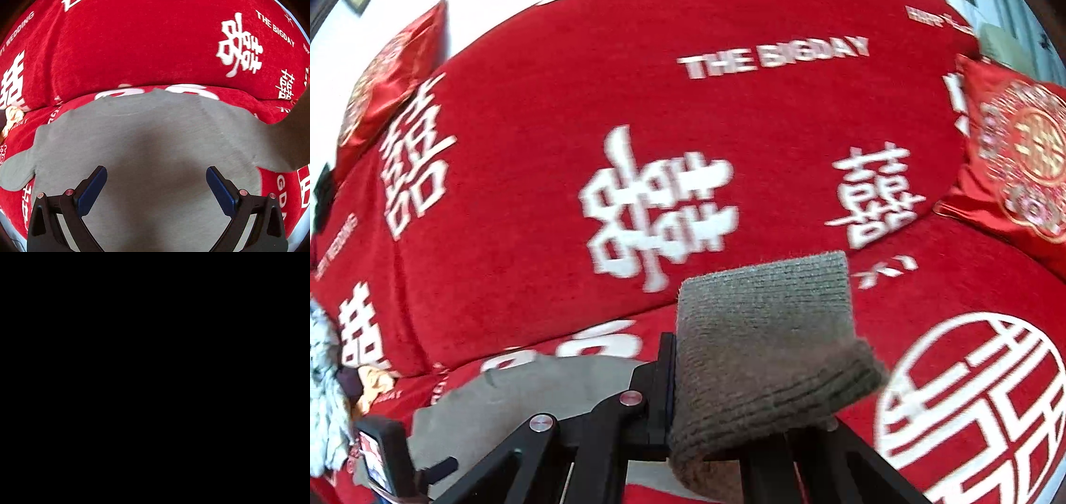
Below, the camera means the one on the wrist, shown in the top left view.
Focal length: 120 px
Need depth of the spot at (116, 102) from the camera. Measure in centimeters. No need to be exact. 27 centimetres
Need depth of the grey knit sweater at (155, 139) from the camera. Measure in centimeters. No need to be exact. 20 centimetres
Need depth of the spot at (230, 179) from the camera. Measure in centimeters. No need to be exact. 14 centimetres
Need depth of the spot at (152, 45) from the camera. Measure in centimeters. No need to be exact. 21 centimetres
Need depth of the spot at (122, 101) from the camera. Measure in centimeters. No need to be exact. 27 centimetres
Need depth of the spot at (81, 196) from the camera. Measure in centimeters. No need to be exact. 6 centimetres
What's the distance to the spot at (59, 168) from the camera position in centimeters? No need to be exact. 16 centimetres
